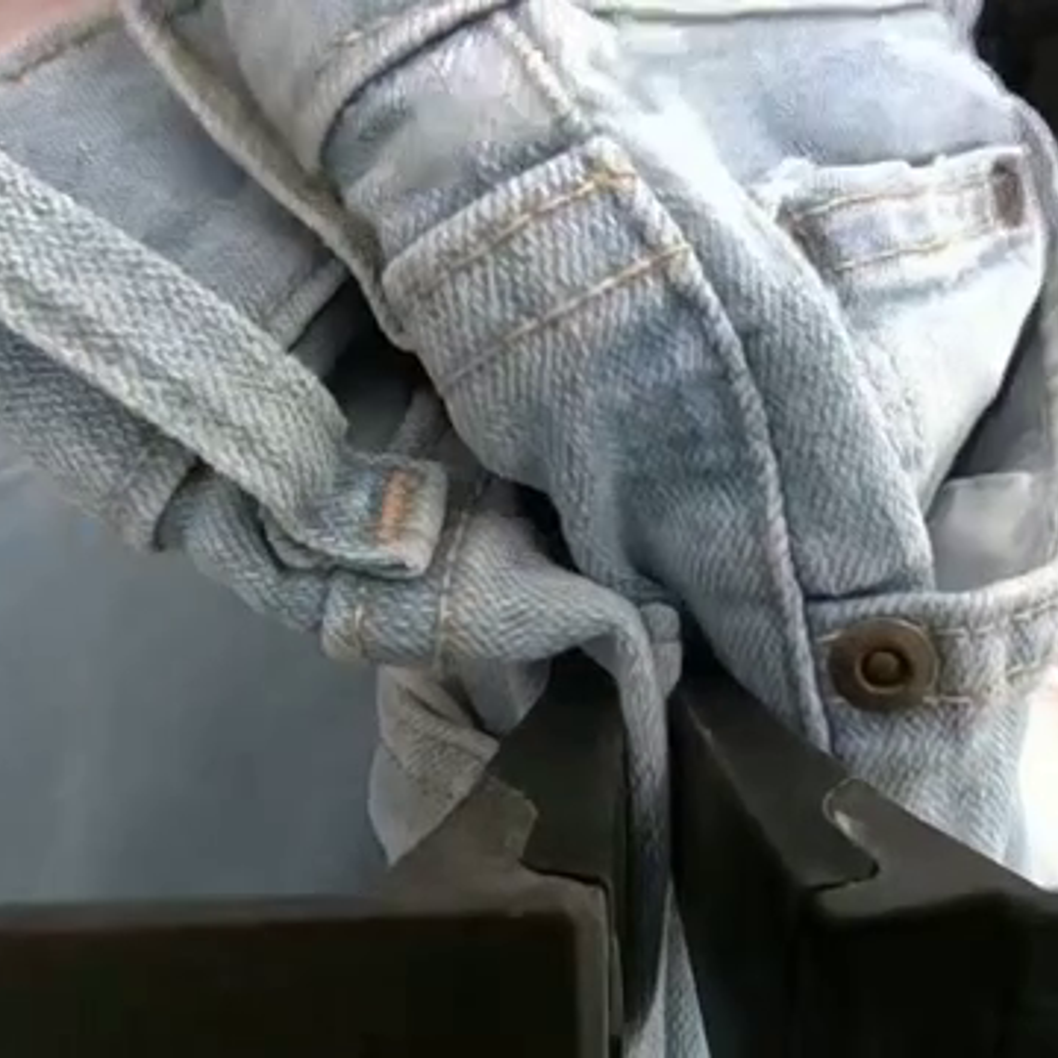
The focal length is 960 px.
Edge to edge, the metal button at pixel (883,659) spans 1.1 cm.
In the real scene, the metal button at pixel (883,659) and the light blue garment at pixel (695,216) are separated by 4.8 cm, point to point.
